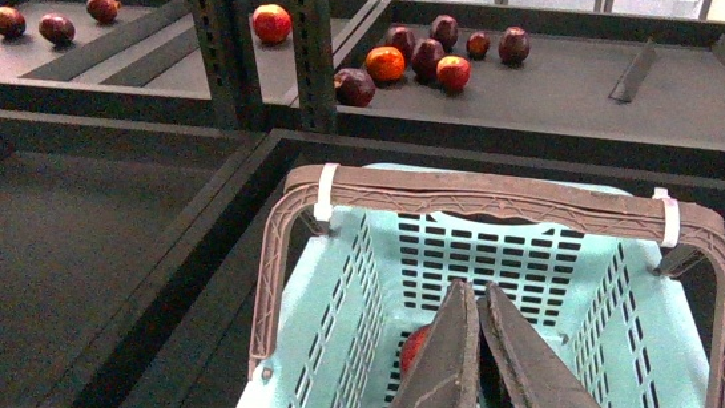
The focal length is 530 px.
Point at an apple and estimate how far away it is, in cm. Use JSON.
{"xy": [454, 69], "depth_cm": 114.2}
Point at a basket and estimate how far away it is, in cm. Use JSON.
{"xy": [367, 282], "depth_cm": 53.2}
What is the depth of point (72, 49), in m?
1.308
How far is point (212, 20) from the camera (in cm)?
77.1
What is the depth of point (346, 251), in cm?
47.0
